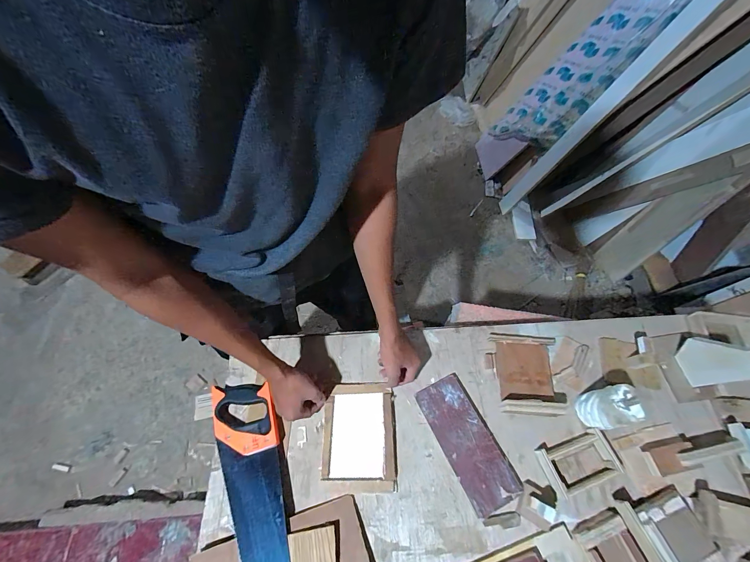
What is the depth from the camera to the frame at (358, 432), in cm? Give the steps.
Opposite edges: (358, 384), (358, 492)
Real span across the line of sight ≈ 20.4 cm
Span in the image = 492 - 384 = 108 px
Focal length ≈ 320 px
Depth = focal length * real span / span in the image = 320 * 20.4 / 108 = 60.4 cm
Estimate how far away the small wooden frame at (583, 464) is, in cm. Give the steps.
Opposite edges: (544, 474), (609, 446)
Real span across the line of sight ≈ 12.4 cm
Span in the image = sqrt((609 - 544)^2 + (474 - 446)^2) = 71 px
Depth = focal length * real span / span in the image = 320 * 12.4 / 71 = 55.9 cm
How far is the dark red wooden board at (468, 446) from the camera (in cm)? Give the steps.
Opposite edges: (434, 382), (503, 507)
Real span across the line of sight ≈ 26.2 cm
Span in the image = sqrt((503 - 434)^2 + (507 - 382)^2) = 143 px
Depth = focal length * real span / span in the image = 320 * 26.2 / 143 = 58.6 cm
